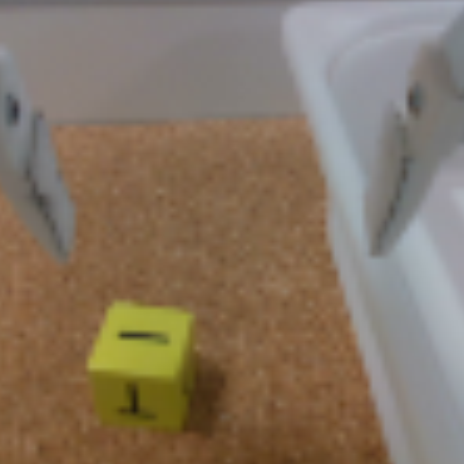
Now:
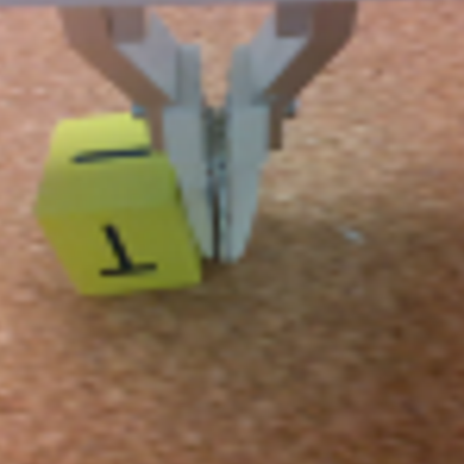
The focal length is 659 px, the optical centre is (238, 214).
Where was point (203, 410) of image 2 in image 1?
out of view
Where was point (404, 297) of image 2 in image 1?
[43, 441]
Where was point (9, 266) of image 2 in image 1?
out of view
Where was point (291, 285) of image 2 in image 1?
out of view
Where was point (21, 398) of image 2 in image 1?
out of view
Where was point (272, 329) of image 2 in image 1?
out of view
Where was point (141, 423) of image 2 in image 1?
out of view
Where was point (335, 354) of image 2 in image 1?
out of view
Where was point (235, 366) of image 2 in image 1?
out of view
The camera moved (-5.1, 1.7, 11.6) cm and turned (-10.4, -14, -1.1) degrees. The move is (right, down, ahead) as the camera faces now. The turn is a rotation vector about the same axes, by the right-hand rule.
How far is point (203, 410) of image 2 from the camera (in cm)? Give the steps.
In image 1: out of view, so can't triangulate
Depth by eye ≈ 14.8 cm
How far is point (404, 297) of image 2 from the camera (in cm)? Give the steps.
In image 1: (43, 441)
Lens distortion: small
Without the rotation = (43, 441) rotated by (10.4, 14, 1.1) degrees = (212, 305)
Parallax in x = 212 − 404 = -192 px
Pixels from centre = 212 − 238 = -26 px
Depth = (focal length × move right − pixels from centre × move ahead) ÷ parallax = (659 × (-5.1) − (-26) × 11.6) ÷ (-192) = (-3360.9 − (-301.6)) ÷ (-192) = -3059.3 ÷ (-192) = 15.9 cm
